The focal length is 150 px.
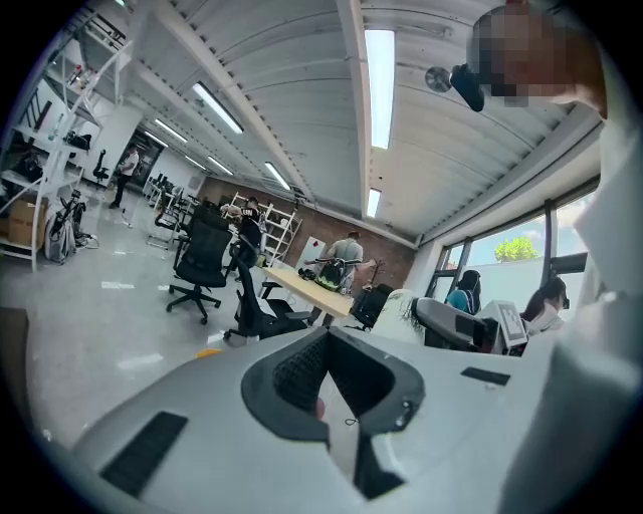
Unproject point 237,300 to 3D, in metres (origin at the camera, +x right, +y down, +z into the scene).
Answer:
(-1.291, 0.683, 2.054)

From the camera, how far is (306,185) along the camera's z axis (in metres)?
4.39

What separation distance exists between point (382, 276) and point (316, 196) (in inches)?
132.53

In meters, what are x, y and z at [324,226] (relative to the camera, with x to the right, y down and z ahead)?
(0.007, -0.958, 4.959)

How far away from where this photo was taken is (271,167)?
322.6cm

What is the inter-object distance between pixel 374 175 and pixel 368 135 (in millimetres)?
1090

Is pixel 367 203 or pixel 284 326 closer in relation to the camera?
pixel 284 326

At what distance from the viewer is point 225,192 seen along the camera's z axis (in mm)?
5597

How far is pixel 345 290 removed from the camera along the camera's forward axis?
219.1 cm

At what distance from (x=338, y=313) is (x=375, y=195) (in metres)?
2.20

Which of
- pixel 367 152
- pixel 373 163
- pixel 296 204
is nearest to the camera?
pixel 367 152

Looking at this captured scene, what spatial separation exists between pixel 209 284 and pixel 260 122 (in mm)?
2824

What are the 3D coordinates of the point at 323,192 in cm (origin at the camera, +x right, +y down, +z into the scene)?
(-2.4, -190.8, 439.0)

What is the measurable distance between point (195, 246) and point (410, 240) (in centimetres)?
507.1

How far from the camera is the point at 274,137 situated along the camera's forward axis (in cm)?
255.2

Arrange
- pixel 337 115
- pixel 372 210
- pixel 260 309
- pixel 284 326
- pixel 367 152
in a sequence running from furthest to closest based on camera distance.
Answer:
1. pixel 372 210
2. pixel 367 152
3. pixel 337 115
4. pixel 284 326
5. pixel 260 309

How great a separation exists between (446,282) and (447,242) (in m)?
0.95

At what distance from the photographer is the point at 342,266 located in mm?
2036

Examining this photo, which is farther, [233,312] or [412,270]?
[412,270]

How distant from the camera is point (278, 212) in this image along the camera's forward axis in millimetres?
4864

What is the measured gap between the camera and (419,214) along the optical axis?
3070mm

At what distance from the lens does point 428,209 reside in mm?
2698

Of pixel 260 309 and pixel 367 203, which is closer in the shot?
pixel 260 309
